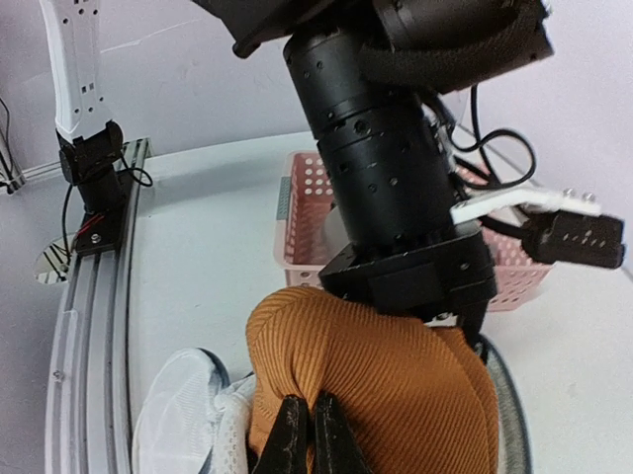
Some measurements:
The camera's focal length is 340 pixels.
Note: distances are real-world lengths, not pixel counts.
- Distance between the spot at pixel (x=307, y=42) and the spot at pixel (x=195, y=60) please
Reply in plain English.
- Straight line: 49.8cm.
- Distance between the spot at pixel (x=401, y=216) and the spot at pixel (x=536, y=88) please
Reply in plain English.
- Straight line: 66.8cm.
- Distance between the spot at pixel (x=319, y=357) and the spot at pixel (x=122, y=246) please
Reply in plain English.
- Straight line: 40.3cm.
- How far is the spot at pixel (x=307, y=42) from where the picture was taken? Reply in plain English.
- 13.0cm.
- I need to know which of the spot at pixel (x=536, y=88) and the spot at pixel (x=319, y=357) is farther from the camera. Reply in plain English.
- The spot at pixel (x=536, y=88), I'd say.
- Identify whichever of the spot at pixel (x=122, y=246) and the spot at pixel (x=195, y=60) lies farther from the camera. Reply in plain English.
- The spot at pixel (x=195, y=60) is further away.
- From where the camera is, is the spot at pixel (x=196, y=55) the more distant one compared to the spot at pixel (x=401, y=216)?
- yes
